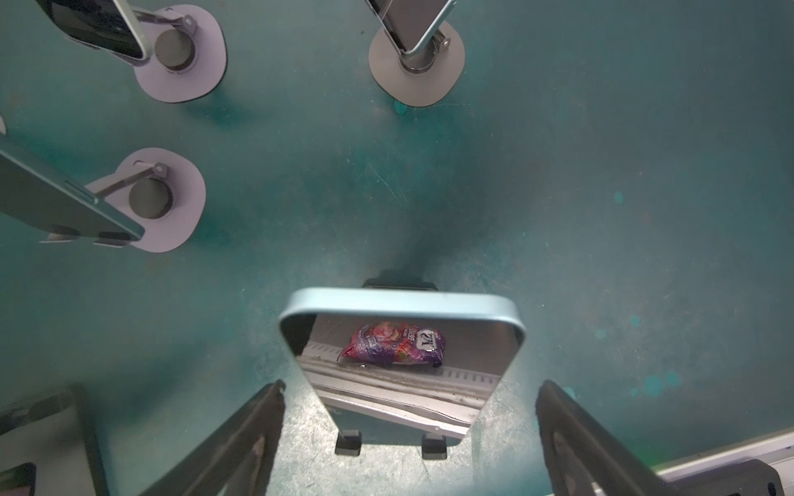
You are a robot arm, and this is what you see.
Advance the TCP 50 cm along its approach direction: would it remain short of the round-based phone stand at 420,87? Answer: no
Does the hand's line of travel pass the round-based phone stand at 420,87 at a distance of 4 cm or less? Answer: no
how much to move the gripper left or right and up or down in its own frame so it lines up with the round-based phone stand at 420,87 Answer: 1.0 cm to the right and 9.2 cm up
